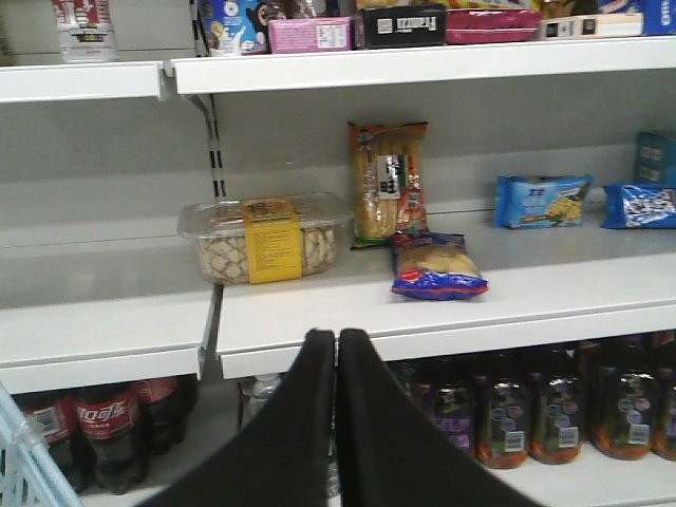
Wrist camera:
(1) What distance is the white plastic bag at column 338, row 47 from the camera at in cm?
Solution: No white plastic bag in view, so I can't say.
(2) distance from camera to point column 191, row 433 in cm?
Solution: About 84.6 cm.
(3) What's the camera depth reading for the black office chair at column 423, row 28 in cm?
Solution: I can't find the black office chair in this picture.
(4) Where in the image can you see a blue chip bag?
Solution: column 435, row 266
